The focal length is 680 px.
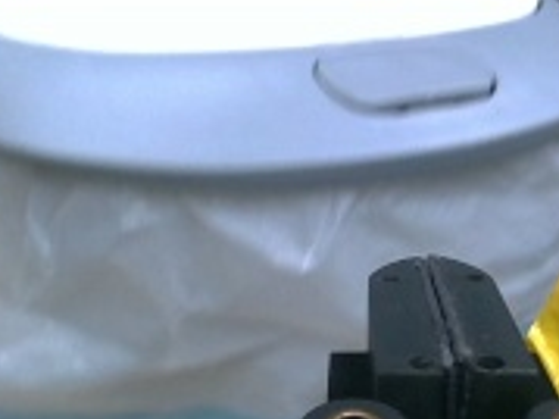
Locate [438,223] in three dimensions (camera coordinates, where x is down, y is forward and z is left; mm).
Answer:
(3, 140, -34)

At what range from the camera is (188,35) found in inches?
5.87

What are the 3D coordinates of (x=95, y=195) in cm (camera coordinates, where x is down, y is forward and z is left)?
(-0.2, 12.4, 3.1)

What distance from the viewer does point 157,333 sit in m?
0.131

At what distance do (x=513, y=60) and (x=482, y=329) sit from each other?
0.311 ft

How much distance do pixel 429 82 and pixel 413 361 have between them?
0.259 ft

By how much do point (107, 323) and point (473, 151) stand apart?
0.079m

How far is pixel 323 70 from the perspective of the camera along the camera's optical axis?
0.463ft

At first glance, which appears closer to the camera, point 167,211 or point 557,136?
point 167,211

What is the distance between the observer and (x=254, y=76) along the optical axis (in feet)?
0.456

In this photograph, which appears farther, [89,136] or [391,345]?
[89,136]

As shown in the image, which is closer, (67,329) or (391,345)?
(391,345)

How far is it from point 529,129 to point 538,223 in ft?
0.082

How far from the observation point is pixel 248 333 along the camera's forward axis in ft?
0.437

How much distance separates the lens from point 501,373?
7.5 cm

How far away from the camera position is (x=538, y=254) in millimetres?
157

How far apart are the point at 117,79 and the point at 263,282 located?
47 mm

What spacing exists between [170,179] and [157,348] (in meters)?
0.034

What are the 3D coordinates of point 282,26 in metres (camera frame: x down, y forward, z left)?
(-0.041, 0.157, -0.001)

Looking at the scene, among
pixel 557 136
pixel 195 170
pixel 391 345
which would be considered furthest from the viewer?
pixel 557 136

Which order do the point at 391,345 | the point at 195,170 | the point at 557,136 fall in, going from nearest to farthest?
1. the point at 391,345
2. the point at 195,170
3. the point at 557,136

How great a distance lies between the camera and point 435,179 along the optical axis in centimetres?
13.5

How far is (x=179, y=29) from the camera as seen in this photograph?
152mm
